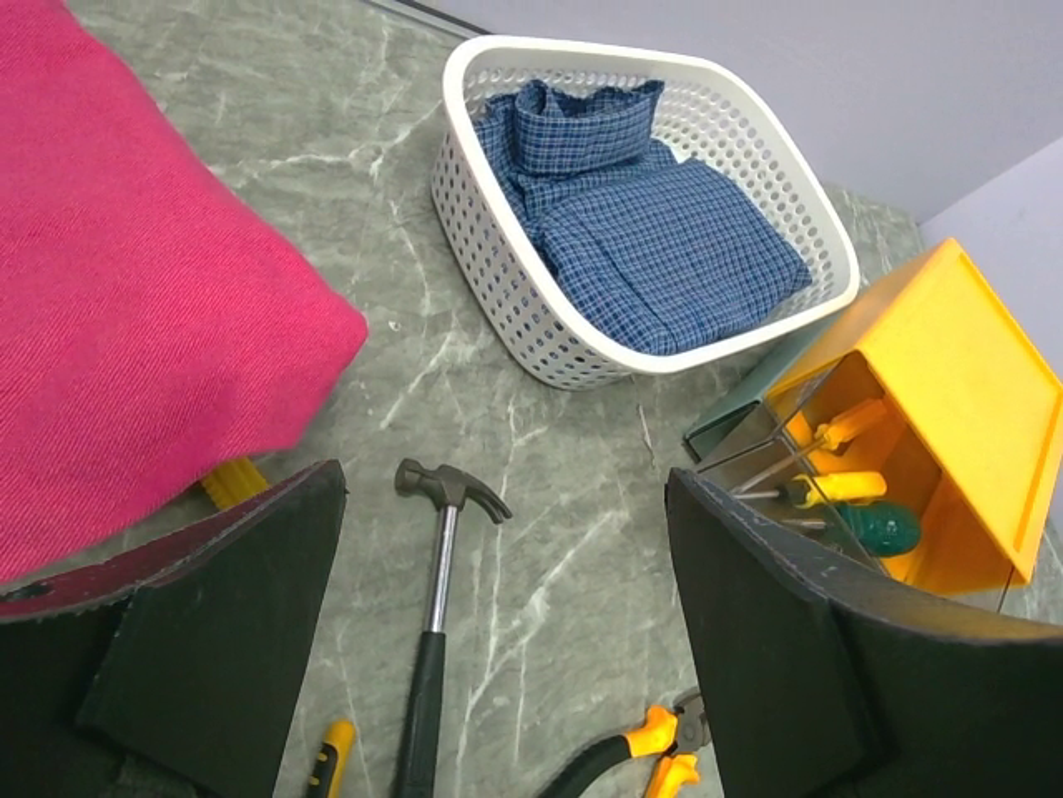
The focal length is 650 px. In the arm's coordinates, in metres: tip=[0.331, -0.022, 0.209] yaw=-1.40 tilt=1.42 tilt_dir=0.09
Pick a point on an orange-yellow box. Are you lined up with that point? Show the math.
Orange-yellow box: pixel (980, 383)
Spot straight below the gripper: (307, 623)
Gap right in the image ≈ 0.381 m
Gap up in the image ≈ 0.172 m
Image right, in the arm's axes = (cos(yaw), sin(yaw)) = (cos(-1.40), sin(-1.40)) = (0.170, -0.985)
Image up, in the arm's axes = (-sin(yaw), cos(yaw)) = (0.985, 0.170)
Move = gap right × image right + gap up × image up = 0.381 × (0.170, -0.985) + 0.172 × (0.985, 0.170) = (0.234, -0.346) m
Goal = tip + move = (0.331, -0.022) + (0.234, -0.346) = (0.565, -0.368) m
Length of the move = √(0.234² + (-0.346)²) = 0.418 m
Lined up (within 0.02 m)? 0.418 ≥ 0.02, so no
